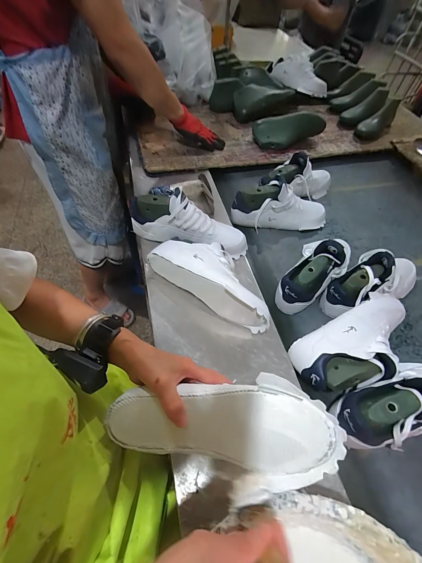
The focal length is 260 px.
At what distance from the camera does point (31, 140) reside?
0.651 meters

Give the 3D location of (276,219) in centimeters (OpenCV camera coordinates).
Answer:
(17.9, -17.0, 69.9)

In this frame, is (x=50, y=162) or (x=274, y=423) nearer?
(x=274, y=423)

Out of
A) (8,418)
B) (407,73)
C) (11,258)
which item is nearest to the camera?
(8,418)

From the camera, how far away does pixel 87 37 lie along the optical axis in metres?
0.623

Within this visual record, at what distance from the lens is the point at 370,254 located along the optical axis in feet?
1.840

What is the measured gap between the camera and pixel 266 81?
106.7 centimetres

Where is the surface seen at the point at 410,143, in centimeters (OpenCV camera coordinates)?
(72.7, -50.3, 92.8)

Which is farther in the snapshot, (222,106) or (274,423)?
(222,106)

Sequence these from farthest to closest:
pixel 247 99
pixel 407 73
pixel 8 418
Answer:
pixel 407 73, pixel 247 99, pixel 8 418

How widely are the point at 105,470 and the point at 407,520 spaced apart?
17.58 inches

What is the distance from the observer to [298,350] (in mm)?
471

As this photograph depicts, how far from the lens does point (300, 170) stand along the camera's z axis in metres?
0.726

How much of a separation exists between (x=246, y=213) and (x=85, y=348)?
1.697 feet

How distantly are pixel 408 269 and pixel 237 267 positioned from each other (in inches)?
15.94

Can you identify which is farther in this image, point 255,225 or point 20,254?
point 255,225

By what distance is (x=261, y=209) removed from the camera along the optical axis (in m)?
0.679

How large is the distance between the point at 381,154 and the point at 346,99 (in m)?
0.309

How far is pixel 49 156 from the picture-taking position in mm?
672

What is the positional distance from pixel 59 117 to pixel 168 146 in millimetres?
323

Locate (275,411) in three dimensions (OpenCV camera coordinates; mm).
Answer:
(75, 150, 295)

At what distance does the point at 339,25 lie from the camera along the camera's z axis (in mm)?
1459

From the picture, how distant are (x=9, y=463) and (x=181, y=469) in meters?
0.277
